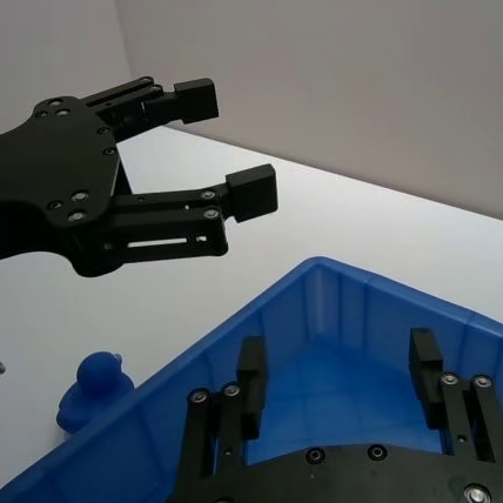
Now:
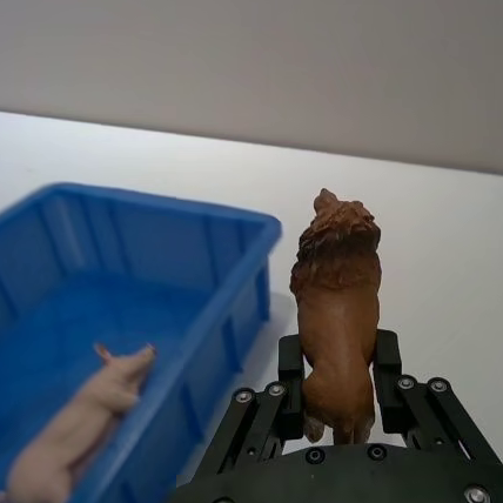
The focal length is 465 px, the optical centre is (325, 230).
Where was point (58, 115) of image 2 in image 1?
[294, 158]
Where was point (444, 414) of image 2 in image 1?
on the gripper
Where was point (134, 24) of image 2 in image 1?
[385, 87]
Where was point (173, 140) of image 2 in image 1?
[399, 200]
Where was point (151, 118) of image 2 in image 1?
[379, 173]
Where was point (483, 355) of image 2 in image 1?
out of view
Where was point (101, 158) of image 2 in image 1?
[333, 209]
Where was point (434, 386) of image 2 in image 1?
on the gripper
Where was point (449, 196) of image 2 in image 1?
out of view
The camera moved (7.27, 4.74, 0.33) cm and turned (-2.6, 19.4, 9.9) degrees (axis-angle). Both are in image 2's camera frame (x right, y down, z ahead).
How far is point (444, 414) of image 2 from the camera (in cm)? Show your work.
In image 1: it moves with the camera, so can't triangulate
Estimated depth ≈ 13.8 cm
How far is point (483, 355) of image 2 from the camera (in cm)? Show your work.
In image 1: out of view, so can't triangulate
Estimated depth ≈ 30.0 cm
